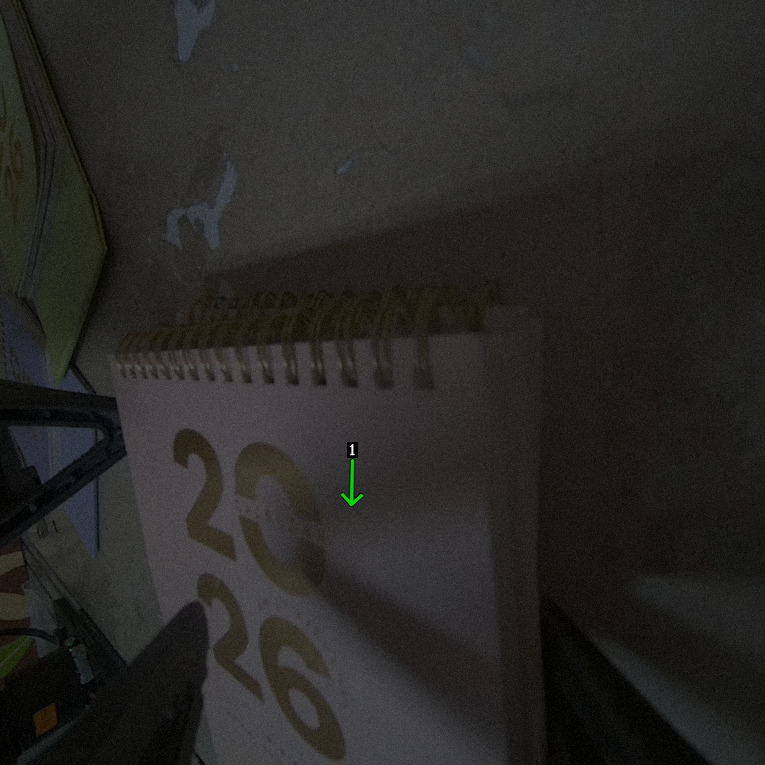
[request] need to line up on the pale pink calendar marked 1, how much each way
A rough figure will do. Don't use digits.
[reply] Left zero inches / up one inch
